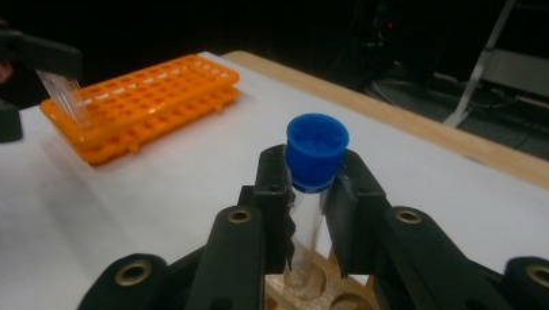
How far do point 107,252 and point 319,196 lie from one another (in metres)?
0.253

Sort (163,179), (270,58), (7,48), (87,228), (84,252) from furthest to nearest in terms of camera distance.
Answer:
(270,58) → (163,179) → (87,228) → (84,252) → (7,48)

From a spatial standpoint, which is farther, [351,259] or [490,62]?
[490,62]

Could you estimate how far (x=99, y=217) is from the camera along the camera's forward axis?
0.295 m

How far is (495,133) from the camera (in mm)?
1511

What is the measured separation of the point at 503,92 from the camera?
1.789 m

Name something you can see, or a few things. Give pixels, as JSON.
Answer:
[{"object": "blue cap", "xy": [317, 150]}]

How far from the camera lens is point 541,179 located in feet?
1.205

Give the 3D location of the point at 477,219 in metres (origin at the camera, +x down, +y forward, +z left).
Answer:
(0.066, 0.293, -0.205)

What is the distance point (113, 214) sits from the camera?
29.8 centimetres

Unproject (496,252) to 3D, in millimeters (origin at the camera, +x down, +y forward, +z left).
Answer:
(89, 264, -203)

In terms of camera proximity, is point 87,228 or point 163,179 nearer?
point 87,228

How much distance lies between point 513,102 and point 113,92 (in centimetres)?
210.0

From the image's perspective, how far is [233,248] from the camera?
5.9cm

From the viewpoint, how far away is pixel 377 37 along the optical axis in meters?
1.839

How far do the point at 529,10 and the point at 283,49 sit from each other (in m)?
1.202

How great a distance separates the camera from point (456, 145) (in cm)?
42.2

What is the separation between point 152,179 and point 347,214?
30.5 centimetres
